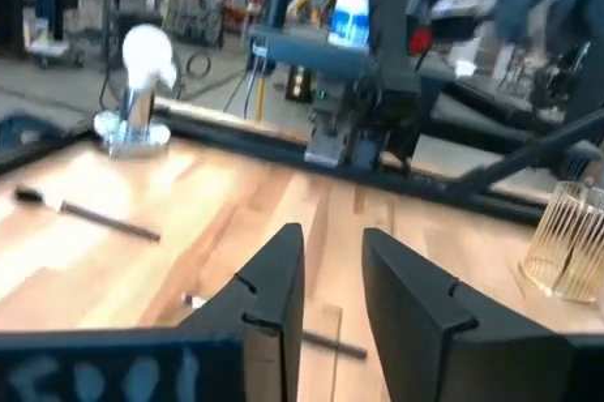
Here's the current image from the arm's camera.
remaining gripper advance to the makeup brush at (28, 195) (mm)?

270

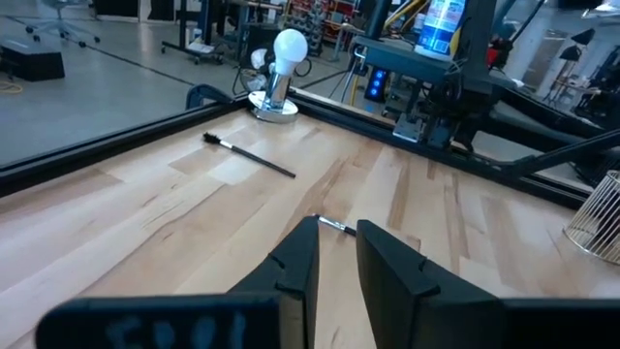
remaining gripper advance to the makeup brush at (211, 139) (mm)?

343

